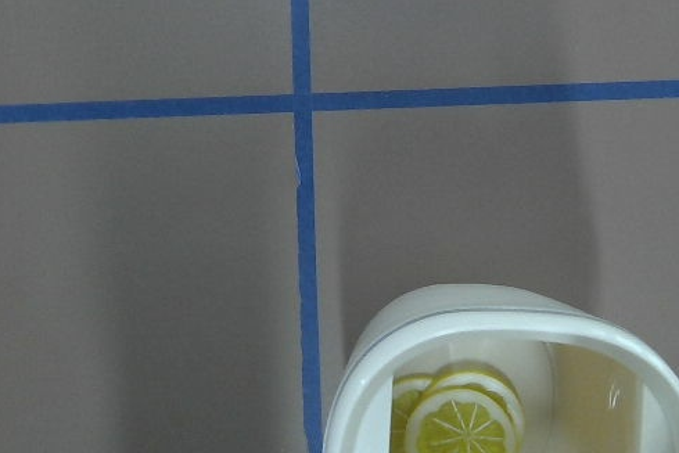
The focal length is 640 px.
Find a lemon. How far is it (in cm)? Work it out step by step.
Location: (462, 443)
Edge pixels: (405, 443), (516, 443)
Apparent span = 516 − 405 = 111 px
True span ≈ 5.8 cm
Depth = focal length × true span / apparent span = 640 × 5.8 / 111 = 33.4 cm
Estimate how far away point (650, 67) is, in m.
0.360
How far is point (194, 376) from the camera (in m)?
0.354
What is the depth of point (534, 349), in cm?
35.0
